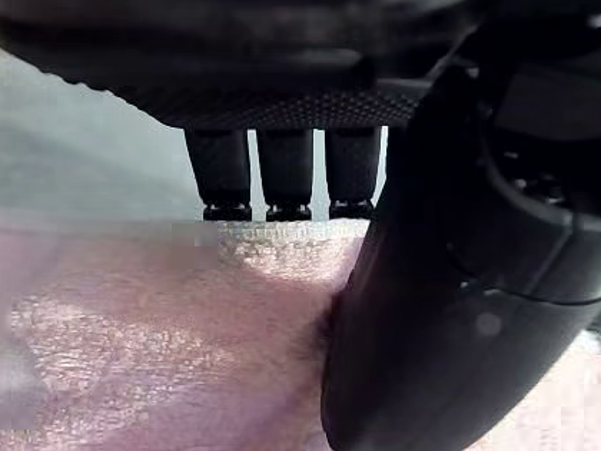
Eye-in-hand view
Given the spot at pixel <241, 109> and the spot at pixel <467, 251>, return the one closer to the camera.
[A] the spot at pixel <241, 109> [B] the spot at pixel <467, 251>
[B] the spot at pixel <467, 251>
What's the depth to the spot at pixel <541, 354>?
[A] 13 cm [B] 27 cm [C] 57 cm [D] 6 cm
[D] 6 cm
distance camera the spot at pixel <418, 76>
[A] 2 cm [B] 4 cm [C] 6 cm [D] 3 cm
[C] 6 cm
Which object lies further away from the lens, the spot at pixel <37, 20> or the spot at pixel <209, 430>?
[A] the spot at pixel <209, 430> [B] the spot at pixel <37, 20>
[A] the spot at pixel <209, 430>
i need the depth for the spot at pixel <543, 423>
[A] 10 cm [B] 5 cm [C] 7 cm
[A] 10 cm
Not the pixel distance, the real one: how far is the spot at pixel <418, 76> from the spot at pixel <541, 354>?
[A] 15 cm [B] 8 cm [C] 4 cm
[C] 4 cm
